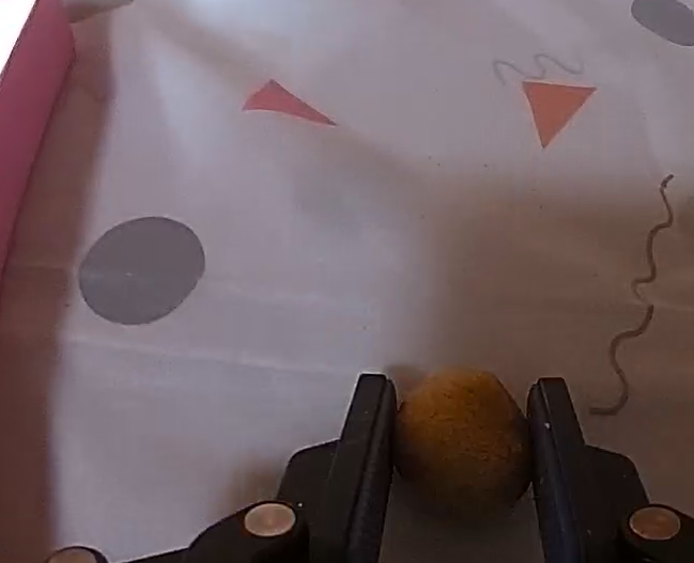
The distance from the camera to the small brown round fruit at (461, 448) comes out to 11cm.
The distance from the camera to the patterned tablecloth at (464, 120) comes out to 18cm.
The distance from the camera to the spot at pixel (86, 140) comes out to 17cm.
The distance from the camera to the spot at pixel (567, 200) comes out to 17cm.
